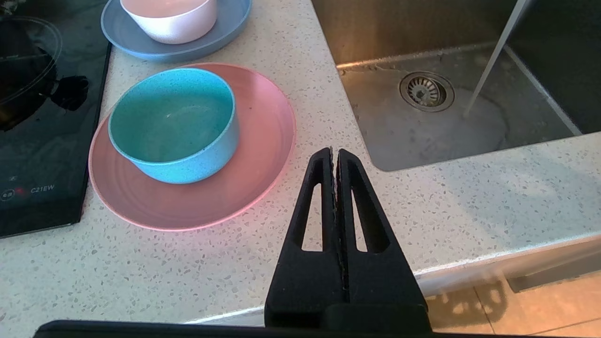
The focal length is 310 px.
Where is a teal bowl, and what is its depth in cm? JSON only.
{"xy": [174, 129], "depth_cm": 32.6}
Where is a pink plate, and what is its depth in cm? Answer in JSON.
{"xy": [159, 205], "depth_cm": 29.3}
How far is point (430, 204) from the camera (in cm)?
29.4
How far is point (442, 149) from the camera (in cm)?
60.3
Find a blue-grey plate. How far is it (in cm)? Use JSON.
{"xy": [126, 35], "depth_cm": 39.4}
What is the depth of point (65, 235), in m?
0.28
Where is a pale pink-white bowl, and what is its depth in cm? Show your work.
Pixel: (176, 21)
Edges: (135, 22), (215, 22)
Span in the image = 215 - 135 = 80 px
Physical span ≈ 9.6 cm
Distance = focal length * physical span / span in the image = 310 * 9.6 / 80 = 37.2 cm
